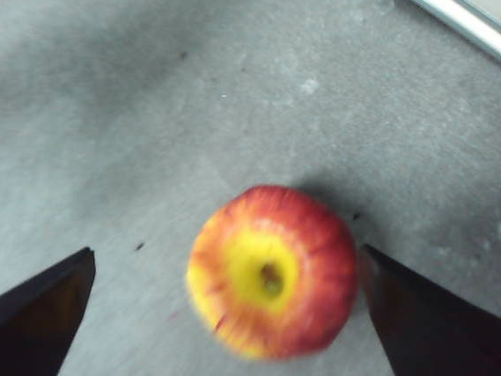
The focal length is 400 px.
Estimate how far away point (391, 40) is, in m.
0.226
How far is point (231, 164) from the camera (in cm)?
23.0
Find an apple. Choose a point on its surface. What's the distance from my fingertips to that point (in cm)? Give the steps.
Where the fingertips would meet: at (229, 258), depth ≈ 12.3 cm
Apple: at (270, 274), depth ≈ 15.3 cm
Forward = object depth - fingertip depth = 15.3 - 12.3 = 3.0 cm
Right of the fingertips ≈ 1.6 cm
Down from the fingertips ≈ 1.3 cm
Distance = √(forward² + right² + down²) = √(3.0² + 1.6² + 1.3²) = 3.6 cm
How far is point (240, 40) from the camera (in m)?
0.249
